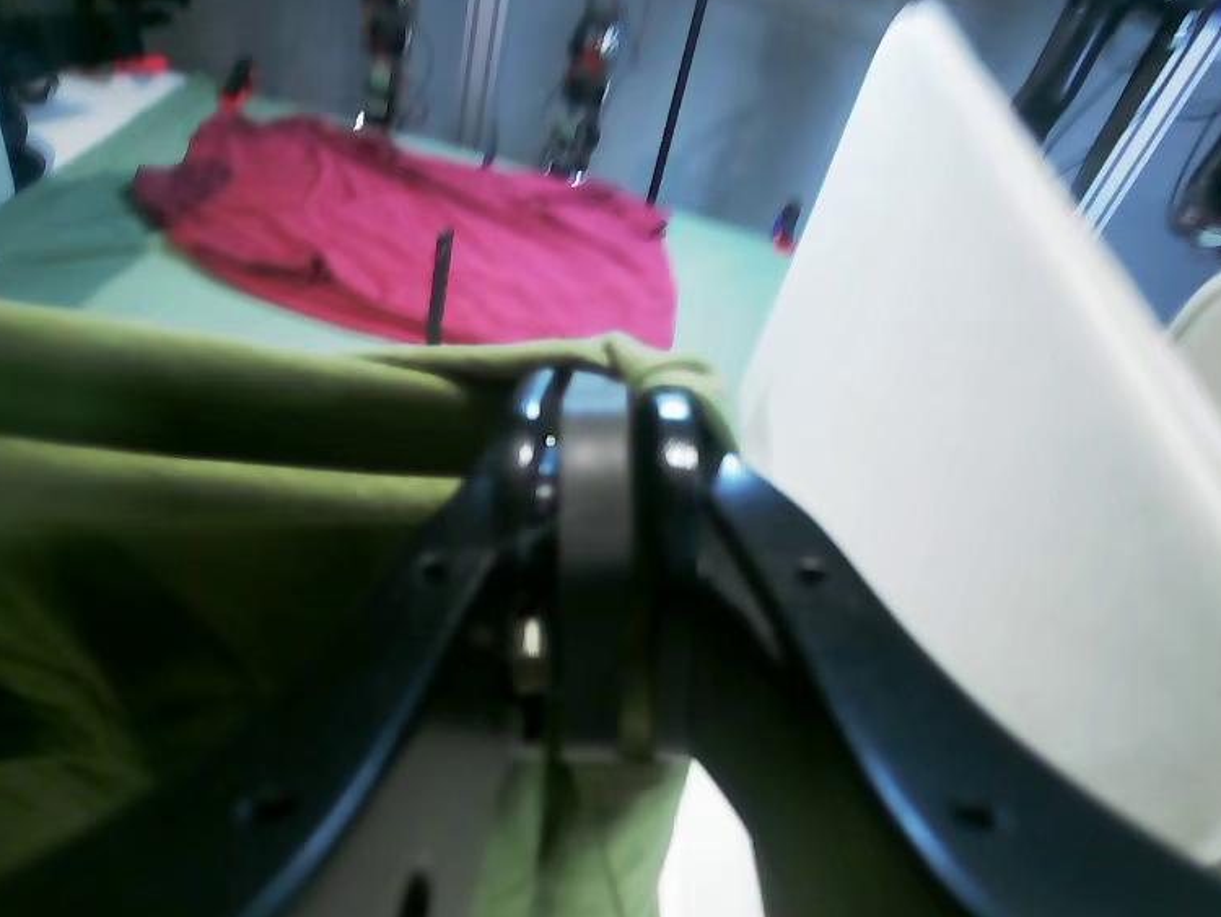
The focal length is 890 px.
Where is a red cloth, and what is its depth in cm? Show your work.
Position in the image: (310, 210)
Edge pixels: (138, 180), (675, 301)
Span in pixels = √((675 - 138)² + (301 - 180)²) = 550 px
Physical span ≈ 70.3 cm
Depth = focal length · physical span / span in pixels = 890 · 70.3 / 550 = 113.8 cm
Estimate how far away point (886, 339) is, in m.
0.654
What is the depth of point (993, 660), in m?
0.445
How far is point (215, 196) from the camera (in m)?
1.129
